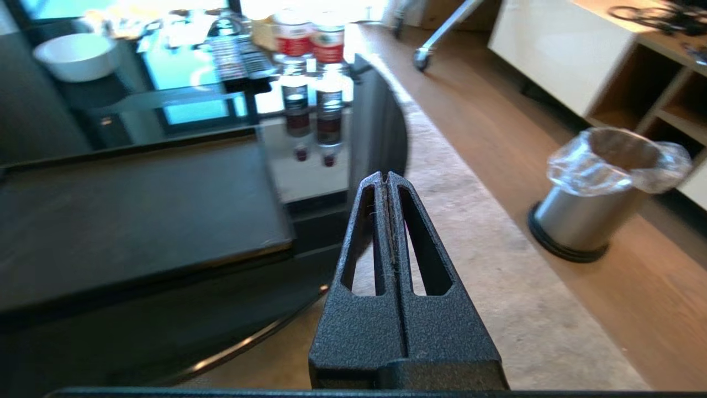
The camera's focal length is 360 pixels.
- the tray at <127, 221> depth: 41 centimetres
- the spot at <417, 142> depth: 130 centimetres
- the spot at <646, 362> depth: 81 centimetres
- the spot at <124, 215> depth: 42 centimetres
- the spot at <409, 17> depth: 209 centimetres
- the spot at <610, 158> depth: 94 centimetres
